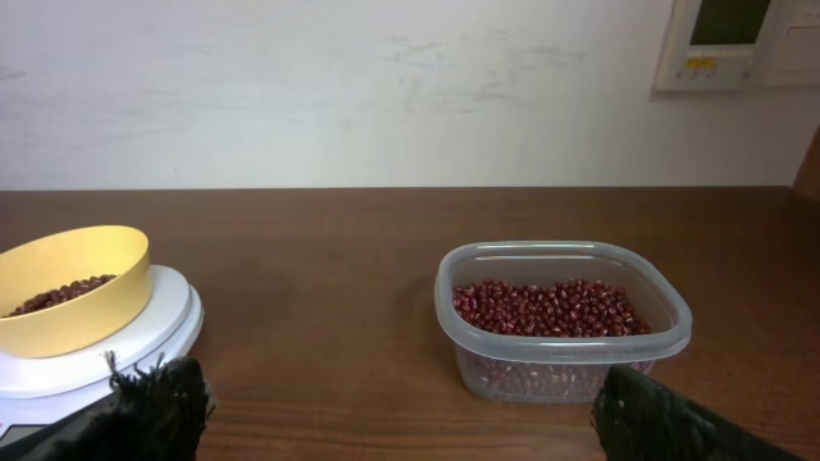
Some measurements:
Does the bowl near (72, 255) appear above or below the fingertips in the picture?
The bowl near (72, 255) appears above the fingertips in the picture.
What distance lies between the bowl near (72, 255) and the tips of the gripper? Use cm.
Close to 37.9cm.
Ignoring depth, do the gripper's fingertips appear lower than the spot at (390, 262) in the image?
Yes.
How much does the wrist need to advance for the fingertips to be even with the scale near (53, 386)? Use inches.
5.1in.
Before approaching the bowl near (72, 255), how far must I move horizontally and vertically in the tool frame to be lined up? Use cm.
Move 28.3cm left and 9.3cm down.
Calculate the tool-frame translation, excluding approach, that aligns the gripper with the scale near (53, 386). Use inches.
Shift 9.2in left and 5.3in down.
